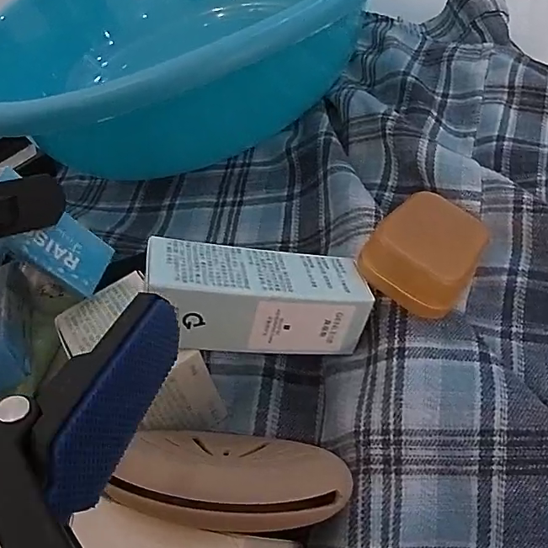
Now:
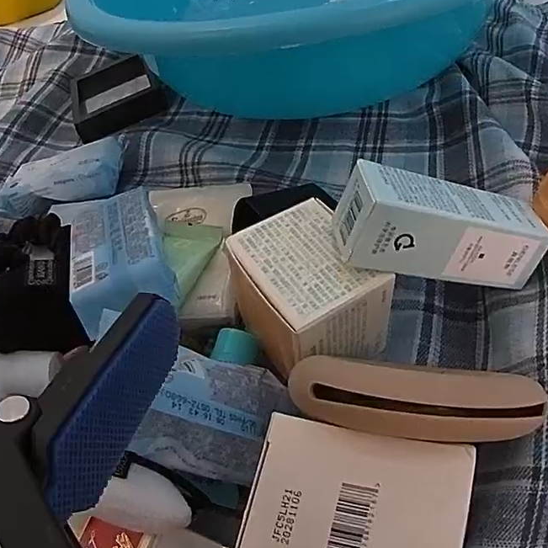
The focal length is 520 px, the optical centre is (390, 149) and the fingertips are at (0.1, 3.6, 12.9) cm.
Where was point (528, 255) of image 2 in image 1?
[346, 321]
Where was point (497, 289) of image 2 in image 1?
[322, 355]
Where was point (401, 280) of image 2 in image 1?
[216, 353]
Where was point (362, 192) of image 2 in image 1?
[146, 272]
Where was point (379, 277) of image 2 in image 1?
[181, 354]
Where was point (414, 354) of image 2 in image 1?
[252, 422]
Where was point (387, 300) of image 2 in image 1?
[200, 373]
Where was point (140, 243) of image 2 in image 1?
out of view
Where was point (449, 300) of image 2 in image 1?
[290, 362]
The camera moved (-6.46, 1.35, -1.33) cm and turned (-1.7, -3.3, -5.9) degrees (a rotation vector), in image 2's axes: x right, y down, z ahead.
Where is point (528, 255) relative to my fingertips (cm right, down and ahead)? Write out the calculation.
Same point in image 1: (346, 321)
Lens distortion: small
Corrected for the turn = (346, 321) rotated by (1.7, 3.3, 5.9) degrees = (360, 300)
Shift in x = 360 - 528 = -168 px
Pixels from centre = 360 - 390 = -30 px
Depth = (focal length * move right - pixels from centre * move ahead) / shift = (520 * (-6.46) - (-30) * (-1.33)) / (-168) = (-3359.2 - 39.9) / (-168) = -3399.1 / (-168) = 20.2 cm
Right of the camera: about 5.6 cm
Down from the camera: about 4.3 cm
From the fingertips = (right, down, depth) - fingertips = (5.6, 4.3, 20.2) - (0.1, 3.6, 12.9) = (5.5, 0.7, 7.3) cm
Is that point where the fingertips would close? no
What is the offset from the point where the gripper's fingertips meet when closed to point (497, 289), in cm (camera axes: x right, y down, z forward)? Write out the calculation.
Same point in image 1: (322, 355)
Lens distortion: noticeable, but triangulation still works here
Corrected for the turn = (322, 355) rotated by (1.7, 3.3, 5.9) degrees = (333, 330)
Shift in x = 333 - 497 = -164 px
Pixels from centre = 333 - 390 = -57 px
Depth = (focal length * move right - pixels from centre * move ahead) / shift = (520 * (-6.46) - (-57) * (-1.33)) / (-164) = (-3359.2 - 75.81) / (-164) = -3435.01 / (-164) = 20.9 cm
Right of the camera: about 4.5 cm
Down from the camera: about 5.9 cm
From the fingertips = (right, down, depth) - fingertips = (4.5, 5.9, 20.9) - (0.1, 3.6, 12.9) = (4.4, 2.3, 8.0) cm
Is that point where the fingertips would close? no
